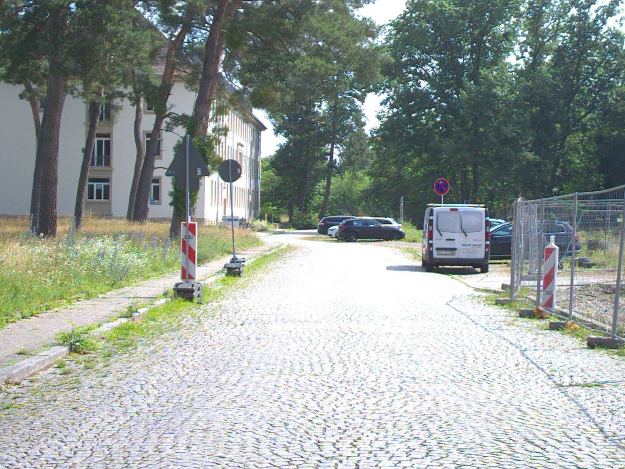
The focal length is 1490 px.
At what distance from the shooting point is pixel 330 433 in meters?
10.3

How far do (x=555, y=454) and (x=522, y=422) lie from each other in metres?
1.55

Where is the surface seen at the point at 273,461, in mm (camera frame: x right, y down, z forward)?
(-233, 1370, 9051)

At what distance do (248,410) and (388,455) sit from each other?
8.06 feet

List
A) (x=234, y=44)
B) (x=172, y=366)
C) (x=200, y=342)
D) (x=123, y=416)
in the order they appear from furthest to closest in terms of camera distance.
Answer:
(x=234, y=44), (x=200, y=342), (x=172, y=366), (x=123, y=416)

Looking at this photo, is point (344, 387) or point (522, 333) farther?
point (522, 333)

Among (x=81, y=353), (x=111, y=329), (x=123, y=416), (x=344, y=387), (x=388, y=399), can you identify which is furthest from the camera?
(x=111, y=329)

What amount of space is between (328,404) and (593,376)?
12.1 ft

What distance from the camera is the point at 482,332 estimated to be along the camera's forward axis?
20.3 meters

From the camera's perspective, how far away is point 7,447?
390 inches

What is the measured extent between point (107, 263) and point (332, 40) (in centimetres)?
3323

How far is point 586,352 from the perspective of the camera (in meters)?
17.3

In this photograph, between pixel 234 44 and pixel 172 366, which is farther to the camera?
pixel 234 44

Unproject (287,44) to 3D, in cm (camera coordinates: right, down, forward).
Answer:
(-97, -716, 5669)

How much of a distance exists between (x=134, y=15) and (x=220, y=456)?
139 feet

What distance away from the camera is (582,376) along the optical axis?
47.9 feet

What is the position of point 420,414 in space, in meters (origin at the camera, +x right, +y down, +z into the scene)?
(0.82, 1.36, 11.32)

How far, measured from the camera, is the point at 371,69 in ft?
190

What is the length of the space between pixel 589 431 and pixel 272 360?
5.50 m

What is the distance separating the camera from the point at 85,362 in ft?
52.6

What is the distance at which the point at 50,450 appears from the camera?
31.4ft

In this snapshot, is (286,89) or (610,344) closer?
(610,344)

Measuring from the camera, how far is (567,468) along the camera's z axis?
29.4ft
